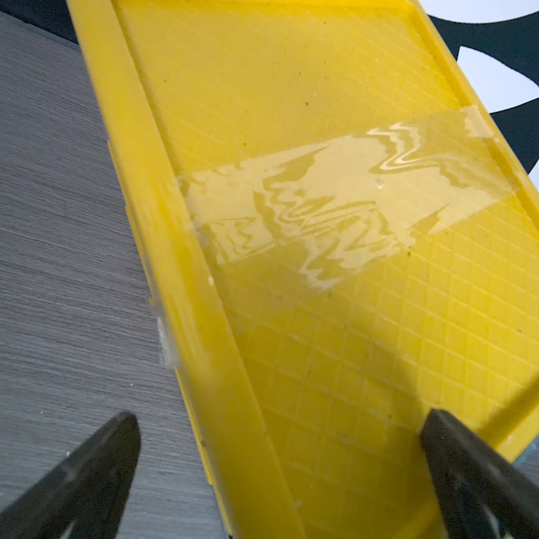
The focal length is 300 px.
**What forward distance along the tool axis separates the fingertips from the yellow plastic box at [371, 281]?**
1.2 inches

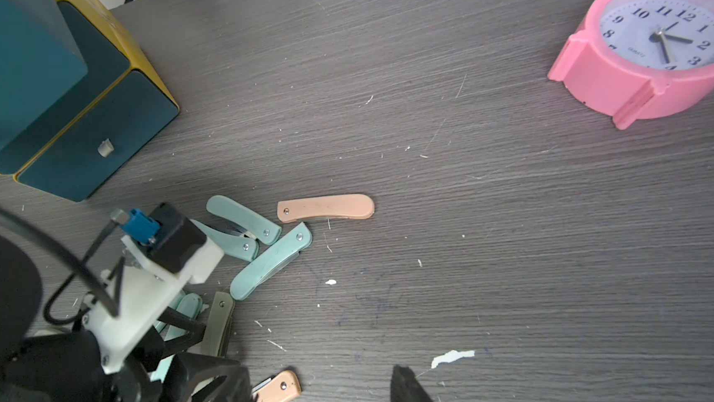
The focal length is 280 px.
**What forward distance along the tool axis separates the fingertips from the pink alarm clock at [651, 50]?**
6.7 inches

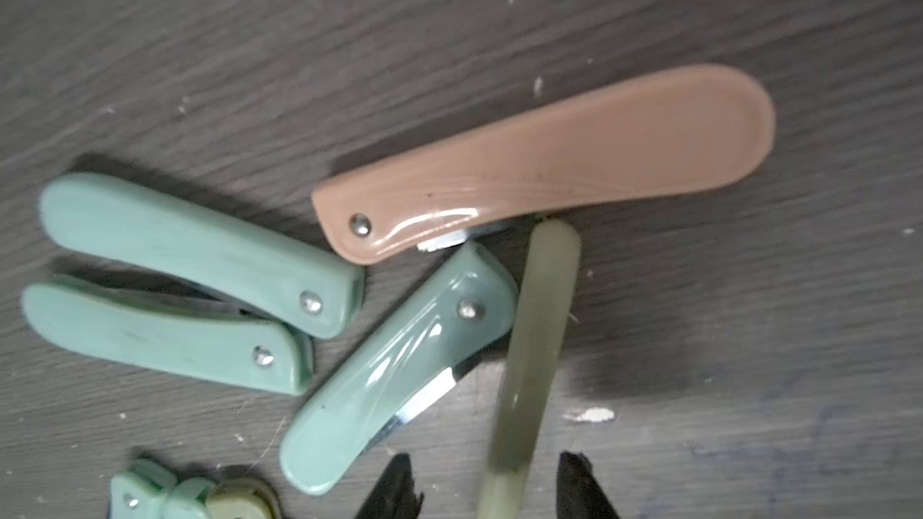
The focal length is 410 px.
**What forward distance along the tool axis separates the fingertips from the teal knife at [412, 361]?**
0.9 inches

